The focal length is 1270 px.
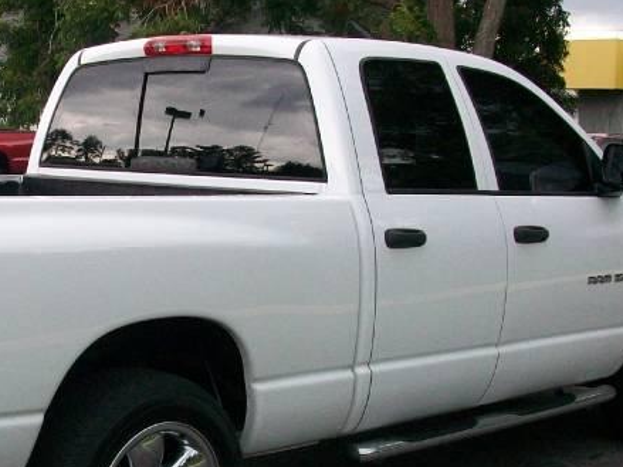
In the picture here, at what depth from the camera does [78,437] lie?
148 inches

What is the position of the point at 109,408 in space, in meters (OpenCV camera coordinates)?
(-0.62, 0.54, 3.86)

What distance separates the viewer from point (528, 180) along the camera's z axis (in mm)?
5709

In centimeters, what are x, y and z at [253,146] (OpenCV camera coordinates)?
(-23, -34, 506)

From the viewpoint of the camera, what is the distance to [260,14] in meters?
22.1

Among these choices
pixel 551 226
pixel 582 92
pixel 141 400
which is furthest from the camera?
pixel 582 92

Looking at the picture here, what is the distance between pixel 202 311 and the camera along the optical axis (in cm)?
412

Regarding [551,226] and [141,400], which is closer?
[141,400]

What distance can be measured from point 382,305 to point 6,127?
2283cm

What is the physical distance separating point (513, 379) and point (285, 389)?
1.40m

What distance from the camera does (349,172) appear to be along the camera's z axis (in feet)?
15.7

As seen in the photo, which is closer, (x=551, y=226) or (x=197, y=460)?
(x=197, y=460)

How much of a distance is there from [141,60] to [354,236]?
1.39 meters

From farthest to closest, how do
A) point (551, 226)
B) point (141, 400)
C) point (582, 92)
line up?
point (582, 92)
point (551, 226)
point (141, 400)

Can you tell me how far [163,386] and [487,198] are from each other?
1.92 m

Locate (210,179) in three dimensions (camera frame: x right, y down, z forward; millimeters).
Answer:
(-404, -216, 5098)

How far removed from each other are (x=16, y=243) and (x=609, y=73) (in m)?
40.6

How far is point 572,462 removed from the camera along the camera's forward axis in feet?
20.7

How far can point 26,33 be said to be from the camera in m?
24.1

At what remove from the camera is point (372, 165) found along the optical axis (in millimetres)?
4882

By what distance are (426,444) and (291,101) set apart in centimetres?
143

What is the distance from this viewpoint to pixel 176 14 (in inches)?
731
